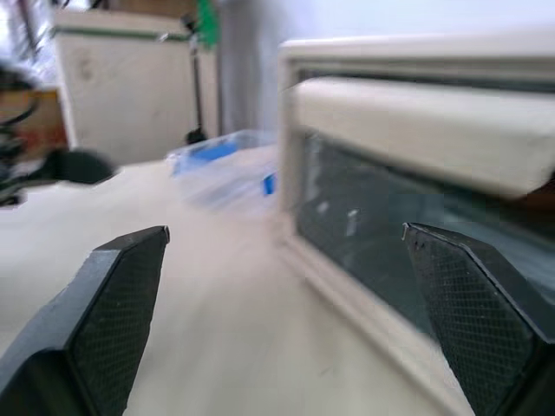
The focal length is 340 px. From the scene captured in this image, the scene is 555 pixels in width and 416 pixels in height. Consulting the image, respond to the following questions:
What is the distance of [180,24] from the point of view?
0.896 meters

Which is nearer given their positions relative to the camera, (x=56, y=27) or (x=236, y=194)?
(x=236, y=194)

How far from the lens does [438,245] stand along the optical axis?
0.085 meters

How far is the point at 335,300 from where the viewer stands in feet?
0.864

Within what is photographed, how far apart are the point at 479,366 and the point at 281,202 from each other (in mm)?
228

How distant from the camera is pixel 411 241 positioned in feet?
0.330

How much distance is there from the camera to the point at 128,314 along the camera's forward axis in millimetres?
73

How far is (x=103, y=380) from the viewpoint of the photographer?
0.064 meters

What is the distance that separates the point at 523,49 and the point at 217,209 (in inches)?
16.11

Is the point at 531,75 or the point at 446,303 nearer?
the point at 446,303

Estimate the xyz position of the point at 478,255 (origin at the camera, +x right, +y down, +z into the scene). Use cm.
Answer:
(4.4, 1.0, 7.2)

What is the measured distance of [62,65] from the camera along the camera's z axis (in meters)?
0.801

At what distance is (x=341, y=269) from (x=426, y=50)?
0.161 m

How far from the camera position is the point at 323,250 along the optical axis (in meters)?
0.279

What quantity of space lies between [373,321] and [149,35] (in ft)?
2.962

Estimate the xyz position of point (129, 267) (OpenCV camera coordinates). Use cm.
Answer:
(-3.2, 1.3, 7.5)

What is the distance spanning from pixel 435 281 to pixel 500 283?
0.070 ft

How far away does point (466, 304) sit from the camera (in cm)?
7.2

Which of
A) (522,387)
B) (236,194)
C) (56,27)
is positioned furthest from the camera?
(56,27)

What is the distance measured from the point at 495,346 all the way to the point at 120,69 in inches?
38.19

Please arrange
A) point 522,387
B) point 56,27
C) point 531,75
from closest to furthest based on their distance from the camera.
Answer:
point 522,387, point 531,75, point 56,27

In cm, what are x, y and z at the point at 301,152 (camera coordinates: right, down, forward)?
(2.3, -4.4, 27.9)

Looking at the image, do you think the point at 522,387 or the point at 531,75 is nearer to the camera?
the point at 522,387
